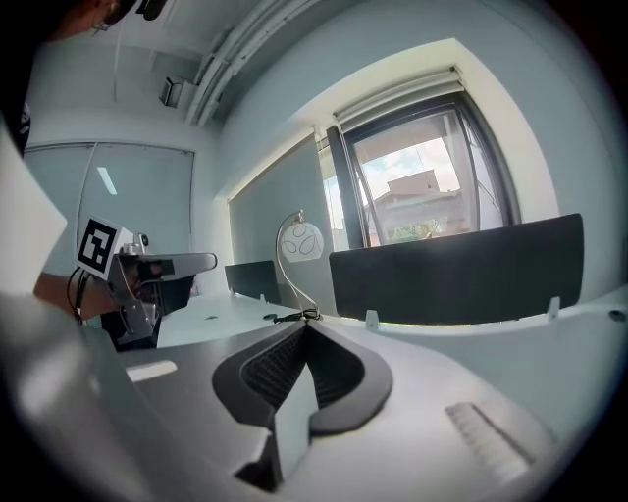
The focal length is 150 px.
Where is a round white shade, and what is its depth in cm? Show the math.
Location: (301, 239)
Endpoints: (280, 244), (323, 239)
Size in the image = √((323 − 280)² + (244 − 239)²) = 43 px
True size ≈ 12.5 cm
Depth = focal length × true size / size in the image = 150 × 12.5 / 43 = 43.6 cm
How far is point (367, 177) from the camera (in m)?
0.749
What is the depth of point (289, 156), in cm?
86.0
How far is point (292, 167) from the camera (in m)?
0.848
